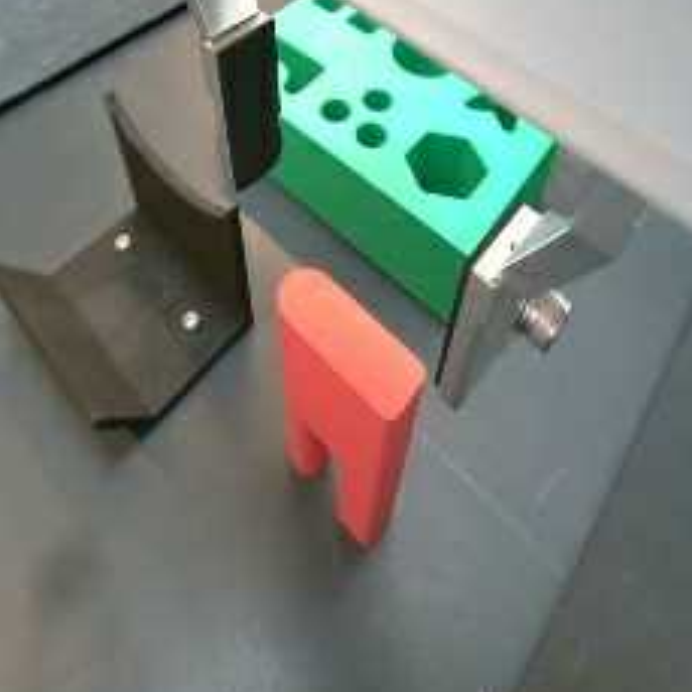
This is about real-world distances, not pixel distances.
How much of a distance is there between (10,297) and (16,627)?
0.438 feet

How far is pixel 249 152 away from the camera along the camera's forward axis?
156 mm

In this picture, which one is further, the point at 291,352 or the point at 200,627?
the point at 200,627

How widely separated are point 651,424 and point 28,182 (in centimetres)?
44.8

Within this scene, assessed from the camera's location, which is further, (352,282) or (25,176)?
(25,176)

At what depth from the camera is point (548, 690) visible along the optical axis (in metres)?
0.203

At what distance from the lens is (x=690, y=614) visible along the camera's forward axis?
0.194 m

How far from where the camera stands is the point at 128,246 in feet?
1.047

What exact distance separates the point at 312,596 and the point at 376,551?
37 mm

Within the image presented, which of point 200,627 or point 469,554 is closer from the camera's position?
point 200,627

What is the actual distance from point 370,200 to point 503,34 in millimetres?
236

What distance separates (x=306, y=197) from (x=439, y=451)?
0.171 m

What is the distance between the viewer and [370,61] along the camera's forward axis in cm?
35.8

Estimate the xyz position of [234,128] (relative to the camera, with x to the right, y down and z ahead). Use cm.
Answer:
(-3.6, -5.2, 14.9)

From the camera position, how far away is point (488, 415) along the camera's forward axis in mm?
283

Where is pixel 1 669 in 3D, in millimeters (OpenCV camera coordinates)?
(-160, 113, 209)

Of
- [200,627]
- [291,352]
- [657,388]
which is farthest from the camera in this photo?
[657,388]

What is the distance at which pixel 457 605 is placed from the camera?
0.234m

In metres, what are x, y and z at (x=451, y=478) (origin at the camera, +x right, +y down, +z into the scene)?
(0.058, 0.055, 0.264)

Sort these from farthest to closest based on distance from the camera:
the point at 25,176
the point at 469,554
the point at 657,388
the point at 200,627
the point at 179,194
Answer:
the point at 25,176
the point at 657,388
the point at 179,194
the point at 469,554
the point at 200,627

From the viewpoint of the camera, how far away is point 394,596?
0.769 ft

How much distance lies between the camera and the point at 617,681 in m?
0.191

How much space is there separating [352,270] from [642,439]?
189 mm
